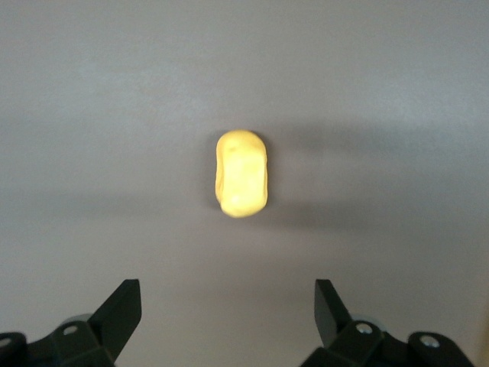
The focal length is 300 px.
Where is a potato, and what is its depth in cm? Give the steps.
Position in the image: (242, 173)
Endpoints: (241, 129), (241, 217)
Apparent size = 217 - 129 = 88 px
True size ≈ 8.7 cm
Distance from the camera = focal length × true size / apparent size = 300 × 8.7 / 88 = 29.7 cm
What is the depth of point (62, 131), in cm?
32.9
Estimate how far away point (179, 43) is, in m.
0.31
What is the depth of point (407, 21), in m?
0.30
